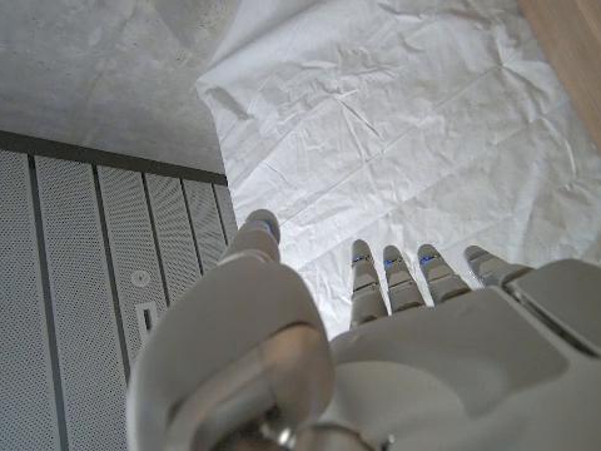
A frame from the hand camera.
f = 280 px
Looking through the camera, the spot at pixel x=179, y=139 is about 62.6 inches away.
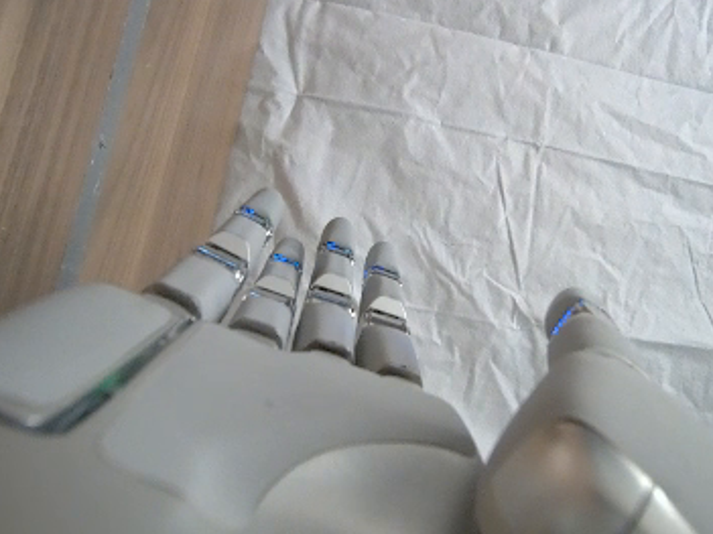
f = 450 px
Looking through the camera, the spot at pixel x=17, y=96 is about 7.2 inches away.
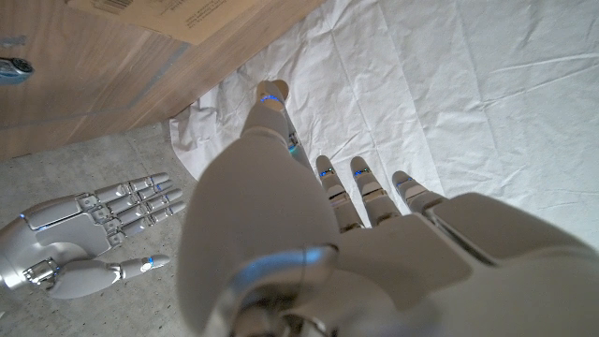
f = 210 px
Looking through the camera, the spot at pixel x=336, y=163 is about 25.3 inches away.
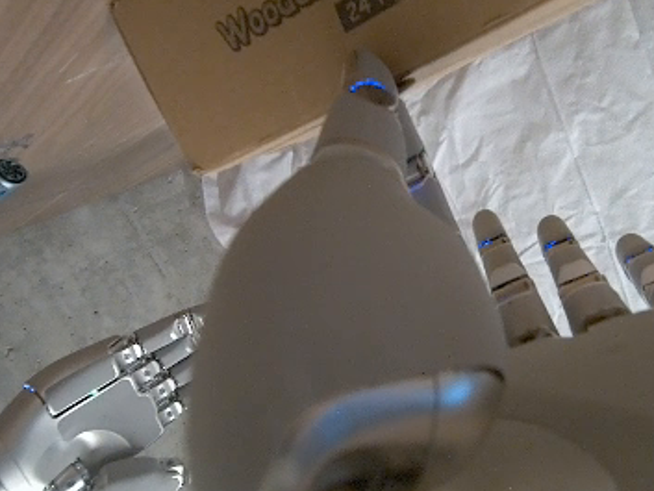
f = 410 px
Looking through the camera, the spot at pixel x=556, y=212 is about 21.6 inches away.
